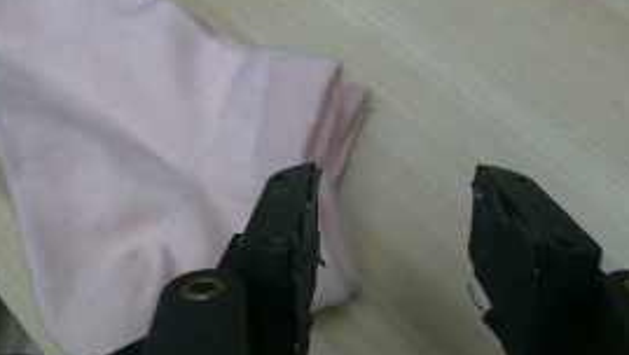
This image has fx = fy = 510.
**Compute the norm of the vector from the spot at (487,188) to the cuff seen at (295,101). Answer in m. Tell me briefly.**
That's roughly 0.071 m.

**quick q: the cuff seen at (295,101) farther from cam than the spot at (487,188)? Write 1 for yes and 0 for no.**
1

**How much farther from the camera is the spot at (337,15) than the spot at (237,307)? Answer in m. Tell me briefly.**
The spot at (337,15) sits 0.099 m further back.

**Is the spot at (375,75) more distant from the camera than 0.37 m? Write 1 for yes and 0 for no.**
0

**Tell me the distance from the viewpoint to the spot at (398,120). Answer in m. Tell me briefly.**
It's about 0.149 m away.

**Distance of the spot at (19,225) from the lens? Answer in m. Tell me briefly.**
About 0.156 m from the camera.

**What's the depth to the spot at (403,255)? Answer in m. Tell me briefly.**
0.137 m or so.

